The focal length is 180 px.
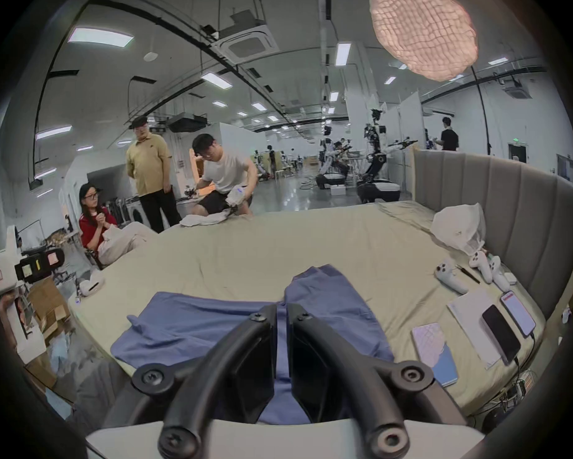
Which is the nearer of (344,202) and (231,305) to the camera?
(231,305)

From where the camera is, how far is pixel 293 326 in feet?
0.249

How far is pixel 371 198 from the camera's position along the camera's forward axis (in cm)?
245.0

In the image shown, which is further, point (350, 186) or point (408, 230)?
point (350, 186)

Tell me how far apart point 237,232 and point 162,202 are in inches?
57.06

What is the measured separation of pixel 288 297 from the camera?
436mm

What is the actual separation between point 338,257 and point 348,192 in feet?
10.493

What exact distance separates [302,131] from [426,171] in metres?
6.730

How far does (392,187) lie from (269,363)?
2862mm

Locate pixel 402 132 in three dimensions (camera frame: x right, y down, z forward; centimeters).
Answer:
(216.3, -180.0, 249.2)

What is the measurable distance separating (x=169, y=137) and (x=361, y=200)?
7455mm

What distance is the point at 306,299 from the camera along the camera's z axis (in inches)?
16.78

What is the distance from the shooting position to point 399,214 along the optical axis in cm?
83.6

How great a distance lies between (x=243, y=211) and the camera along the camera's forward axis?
1339 mm

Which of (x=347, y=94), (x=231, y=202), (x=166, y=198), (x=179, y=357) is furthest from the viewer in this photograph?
(x=347, y=94)

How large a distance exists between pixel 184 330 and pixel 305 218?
0.806 metres

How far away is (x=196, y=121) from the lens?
556.0 cm

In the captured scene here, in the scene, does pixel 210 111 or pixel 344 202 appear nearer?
pixel 344 202

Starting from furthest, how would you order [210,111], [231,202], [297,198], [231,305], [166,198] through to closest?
[210,111], [297,198], [166,198], [231,202], [231,305]

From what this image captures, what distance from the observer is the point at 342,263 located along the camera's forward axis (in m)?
0.551

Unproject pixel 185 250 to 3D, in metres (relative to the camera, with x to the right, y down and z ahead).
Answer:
(-0.520, 0.109, 0.811)

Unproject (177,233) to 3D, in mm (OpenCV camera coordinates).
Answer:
(-775, 30, 1103)

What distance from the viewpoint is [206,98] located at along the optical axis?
5542 millimetres
